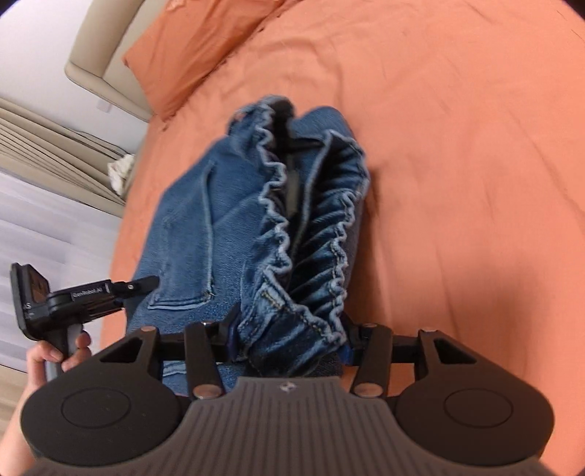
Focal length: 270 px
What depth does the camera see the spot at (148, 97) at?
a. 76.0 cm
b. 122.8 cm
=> a
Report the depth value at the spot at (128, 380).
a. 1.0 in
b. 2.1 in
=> b
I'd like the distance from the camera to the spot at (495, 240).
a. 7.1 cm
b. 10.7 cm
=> b
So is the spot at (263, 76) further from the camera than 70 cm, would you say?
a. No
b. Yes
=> a
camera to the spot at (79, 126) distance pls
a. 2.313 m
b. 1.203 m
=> b
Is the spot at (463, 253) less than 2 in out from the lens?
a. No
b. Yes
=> a
